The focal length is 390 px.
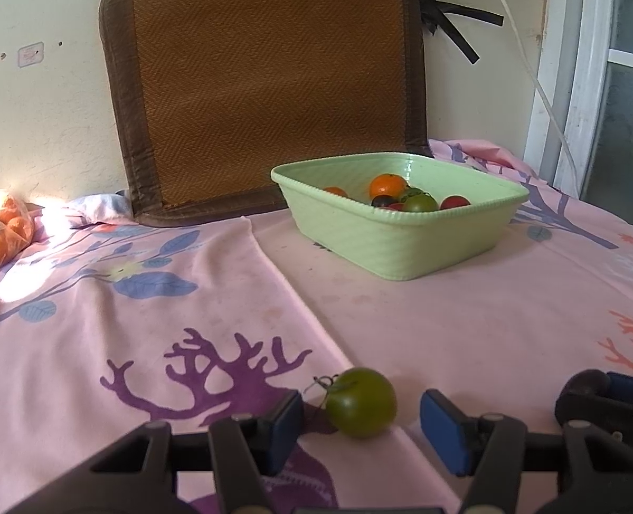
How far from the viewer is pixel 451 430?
0.100 m

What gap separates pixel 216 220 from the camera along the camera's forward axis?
0.375 metres

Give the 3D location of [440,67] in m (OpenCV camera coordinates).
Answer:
(0.161, -0.269, 0.487)

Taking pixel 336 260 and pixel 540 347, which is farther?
pixel 336 260

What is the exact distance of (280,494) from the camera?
12.0 cm

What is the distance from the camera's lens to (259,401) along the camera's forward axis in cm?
16.2

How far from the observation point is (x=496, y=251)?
291mm

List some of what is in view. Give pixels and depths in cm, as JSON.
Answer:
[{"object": "woven brown mat", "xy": [263, 66], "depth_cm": 39.7}, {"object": "light green basin", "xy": [400, 238], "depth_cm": 22.6}, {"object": "green tomato", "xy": [361, 402], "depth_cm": 13.4}]

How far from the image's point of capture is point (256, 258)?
0.912ft

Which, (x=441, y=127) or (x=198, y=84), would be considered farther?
(x=441, y=127)

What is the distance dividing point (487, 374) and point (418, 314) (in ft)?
0.184

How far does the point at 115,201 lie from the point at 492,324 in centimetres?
37.7

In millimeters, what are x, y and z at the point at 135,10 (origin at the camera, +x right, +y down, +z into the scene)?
(-196, -262, 322)

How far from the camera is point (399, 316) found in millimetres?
216

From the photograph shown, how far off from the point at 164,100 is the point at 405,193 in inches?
10.67

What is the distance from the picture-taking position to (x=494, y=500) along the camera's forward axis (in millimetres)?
55

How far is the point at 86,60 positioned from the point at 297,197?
0.301 m

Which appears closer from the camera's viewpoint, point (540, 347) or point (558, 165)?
point (540, 347)
